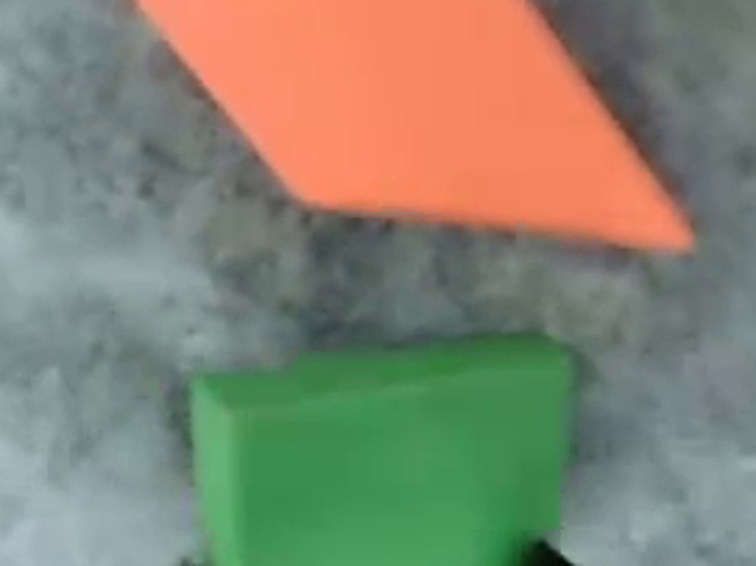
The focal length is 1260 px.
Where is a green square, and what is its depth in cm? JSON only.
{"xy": [378, 483], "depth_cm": 11.5}
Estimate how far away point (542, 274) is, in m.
0.120
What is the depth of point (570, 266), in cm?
12.0
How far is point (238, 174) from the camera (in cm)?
11.7
